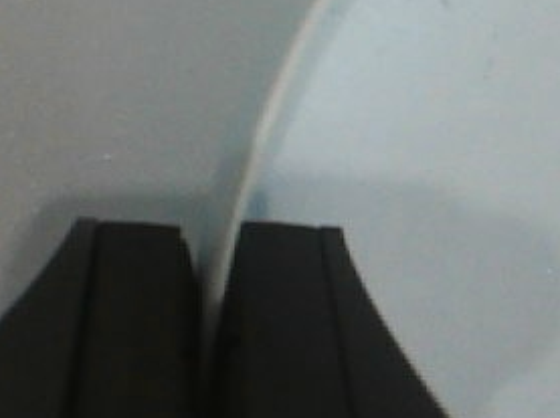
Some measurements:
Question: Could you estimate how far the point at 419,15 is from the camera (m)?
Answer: approx. 0.142 meters

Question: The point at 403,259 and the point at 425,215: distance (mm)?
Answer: approx. 8 millimeters

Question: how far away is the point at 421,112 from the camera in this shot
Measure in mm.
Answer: approx. 147 millimeters

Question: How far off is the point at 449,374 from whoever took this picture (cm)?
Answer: approx. 16.5 centimeters

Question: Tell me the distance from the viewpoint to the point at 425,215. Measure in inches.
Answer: approx. 6.0 inches

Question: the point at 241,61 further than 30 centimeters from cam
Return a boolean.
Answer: false

